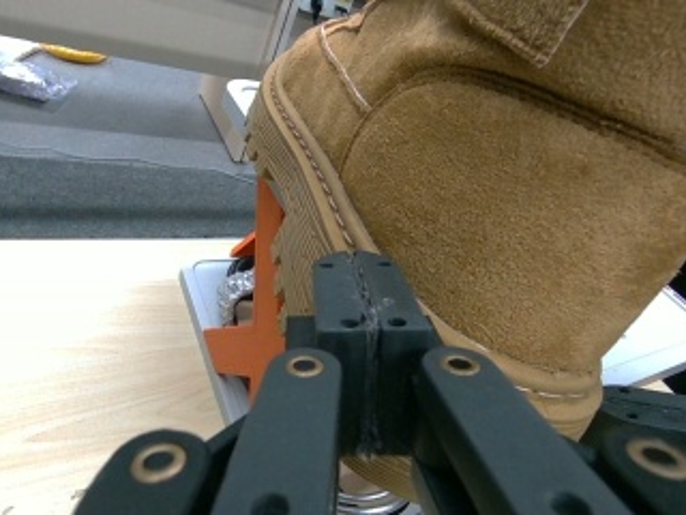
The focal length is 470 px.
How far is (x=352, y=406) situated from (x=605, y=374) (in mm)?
180

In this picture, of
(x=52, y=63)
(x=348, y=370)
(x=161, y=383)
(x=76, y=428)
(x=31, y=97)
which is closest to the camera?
(x=348, y=370)

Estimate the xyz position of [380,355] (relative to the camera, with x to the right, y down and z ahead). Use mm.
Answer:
(6, 17, 81)

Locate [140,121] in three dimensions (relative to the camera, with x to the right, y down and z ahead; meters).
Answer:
(-0.773, -0.519, 1.724)

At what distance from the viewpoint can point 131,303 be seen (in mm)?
349

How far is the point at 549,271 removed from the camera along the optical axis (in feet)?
0.369

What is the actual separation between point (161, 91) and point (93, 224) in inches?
37.31

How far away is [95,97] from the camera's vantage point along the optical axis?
1728mm

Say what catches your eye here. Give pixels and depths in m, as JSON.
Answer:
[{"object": "boot", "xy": [528, 162], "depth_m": 0.126}]

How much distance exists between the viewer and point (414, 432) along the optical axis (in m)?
0.080

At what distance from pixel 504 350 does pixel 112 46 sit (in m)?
1.516

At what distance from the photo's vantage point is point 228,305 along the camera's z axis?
1.083 ft

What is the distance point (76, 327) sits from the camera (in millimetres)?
316

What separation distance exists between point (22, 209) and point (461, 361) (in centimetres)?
142.7

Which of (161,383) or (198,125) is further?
(198,125)

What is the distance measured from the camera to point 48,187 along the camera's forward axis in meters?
1.288

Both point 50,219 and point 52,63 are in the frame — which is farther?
point 52,63

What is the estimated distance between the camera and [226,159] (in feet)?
5.754
